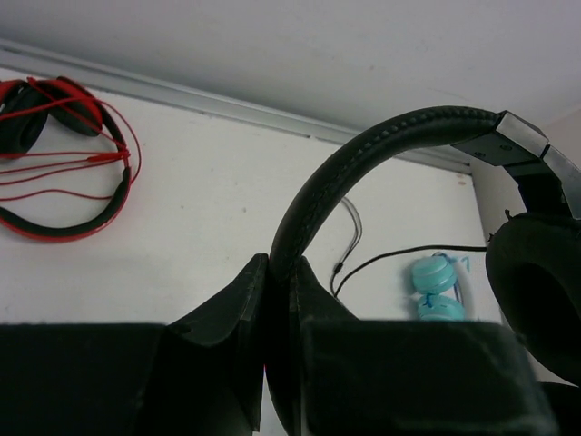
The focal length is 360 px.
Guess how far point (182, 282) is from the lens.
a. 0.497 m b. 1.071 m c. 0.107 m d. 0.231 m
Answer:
a. 0.497 m
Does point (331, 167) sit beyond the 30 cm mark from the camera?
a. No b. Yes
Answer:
a. No
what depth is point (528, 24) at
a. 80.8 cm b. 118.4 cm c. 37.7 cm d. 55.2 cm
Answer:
d. 55.2 cm
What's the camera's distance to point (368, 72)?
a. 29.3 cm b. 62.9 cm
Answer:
b. 62.9 cm
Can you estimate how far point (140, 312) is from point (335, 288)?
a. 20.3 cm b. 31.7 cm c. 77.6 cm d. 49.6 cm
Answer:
b. 31.7 cm
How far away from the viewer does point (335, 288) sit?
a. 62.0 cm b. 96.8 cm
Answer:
a. 62.0 cm
